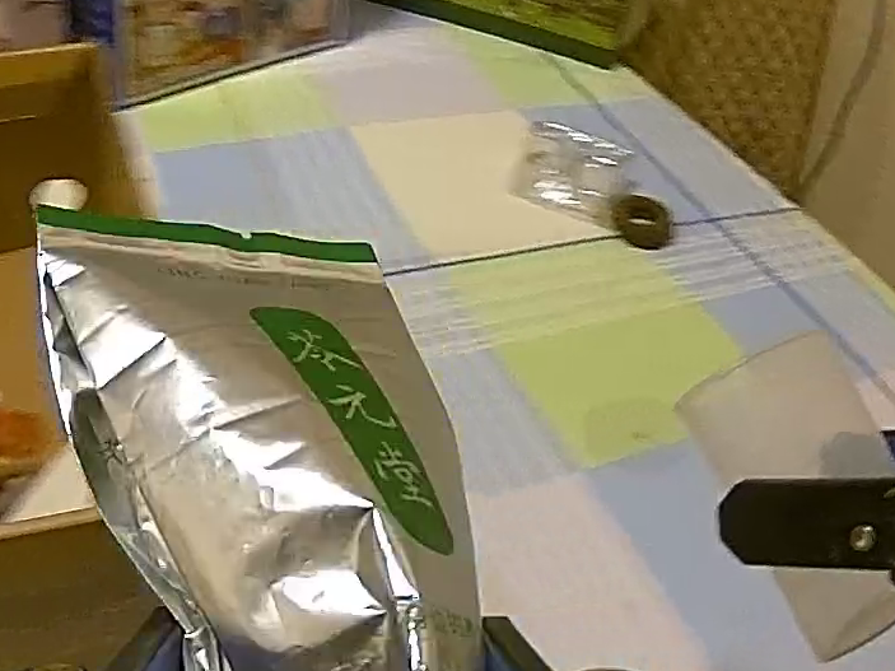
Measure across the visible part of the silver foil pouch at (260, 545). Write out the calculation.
Actual size ≈ 5.2 cm
Edges: (141, 573), (464, 499)
Size in the image = sqrt((464 - 141)^2 + (573 - 499)^2) = 331 px
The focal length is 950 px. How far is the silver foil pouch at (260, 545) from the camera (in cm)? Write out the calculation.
Distance from the camera = focal length * actual size / size in the image = 950 * 5.2 / 331 = 14.9 cm
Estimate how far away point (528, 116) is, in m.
0.725
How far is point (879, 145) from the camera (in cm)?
106.5
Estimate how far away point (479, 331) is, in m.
0.529
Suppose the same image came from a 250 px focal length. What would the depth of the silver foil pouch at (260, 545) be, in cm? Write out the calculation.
Distance from the camera = focal length * actual size / size in the image = 250 * 5.2 / 331 = 3.9 cm
